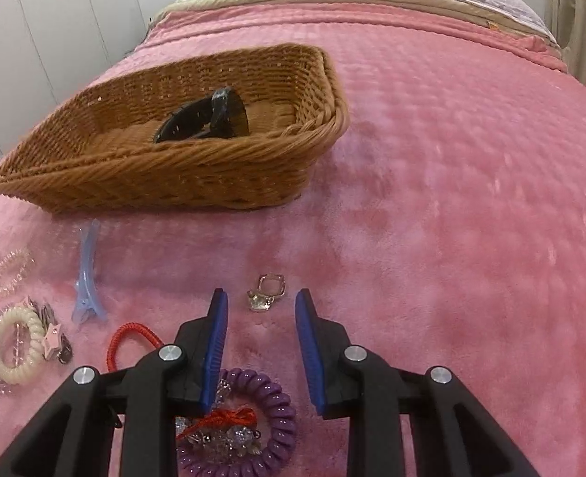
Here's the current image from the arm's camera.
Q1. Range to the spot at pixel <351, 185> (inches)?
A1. 7.2in

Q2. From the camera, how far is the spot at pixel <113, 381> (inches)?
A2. 2.5in

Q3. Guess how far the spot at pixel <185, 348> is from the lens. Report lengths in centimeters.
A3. 7.7cm

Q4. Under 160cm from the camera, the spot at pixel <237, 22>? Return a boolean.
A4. True

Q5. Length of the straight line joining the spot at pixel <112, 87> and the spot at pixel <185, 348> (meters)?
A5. 0.311m

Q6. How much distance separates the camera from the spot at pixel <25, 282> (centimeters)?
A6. 14.7cm

